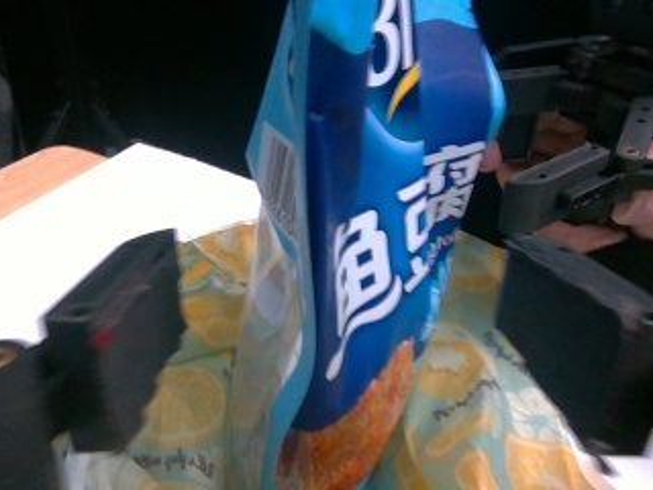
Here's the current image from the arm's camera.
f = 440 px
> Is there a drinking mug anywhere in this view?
No, there isn't.
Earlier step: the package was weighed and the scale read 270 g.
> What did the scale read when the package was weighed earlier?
The scale read 270 g.
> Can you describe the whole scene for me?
A tall blue package with white Chinese lettering and a barcode on its side stands in the middle, with dark gripper jaws on either side. Under it is a pale green cloth with a yellow citrus print, next to a plain white surface and a bit of wood. The background is mostly black, and a hand and more dark mechanical parts can be seen on the right.
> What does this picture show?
A shiny blue package with white Chinese characters stands between dark gripper jaws, above a cloth printed with lemons.
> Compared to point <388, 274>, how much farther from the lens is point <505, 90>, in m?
roughly 0.09 m
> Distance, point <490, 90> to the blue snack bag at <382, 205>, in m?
roughly 0.08 m
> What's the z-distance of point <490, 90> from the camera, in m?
roughly 0.17 m
